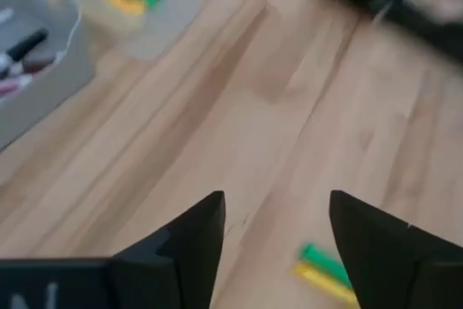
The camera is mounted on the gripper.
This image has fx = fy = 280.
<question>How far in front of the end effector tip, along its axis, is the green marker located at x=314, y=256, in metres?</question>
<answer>0.145 m forward.</answer>
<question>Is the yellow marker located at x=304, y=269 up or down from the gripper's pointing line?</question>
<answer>In the gripper frame, the vertical direction toward the yellow marker located at x=304, y=269 is down.</answer>
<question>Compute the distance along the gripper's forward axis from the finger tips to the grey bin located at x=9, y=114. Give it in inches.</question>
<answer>5.8 in in the pointing direction.</answer>
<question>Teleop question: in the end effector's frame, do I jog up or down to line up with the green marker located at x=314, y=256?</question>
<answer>To aim directly at the green marker located at x=314, y=256, the end effector must shift, in its own frame, down.</answer>
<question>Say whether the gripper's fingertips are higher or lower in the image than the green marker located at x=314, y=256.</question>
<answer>The gripper's fingertips are higher in the image.</answer>
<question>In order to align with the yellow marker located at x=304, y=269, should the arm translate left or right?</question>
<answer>Pretty sure it's right.</answer>
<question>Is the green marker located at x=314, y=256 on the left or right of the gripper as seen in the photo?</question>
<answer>Right, I think.</answer>
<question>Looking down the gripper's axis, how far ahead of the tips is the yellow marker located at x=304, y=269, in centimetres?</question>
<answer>Roughly 13.8 cm ahead of the tips.</answer>
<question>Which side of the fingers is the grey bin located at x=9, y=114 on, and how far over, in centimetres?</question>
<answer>Roughly 23.1 cm left for the grey bin located at x=9, y=114.</answer>
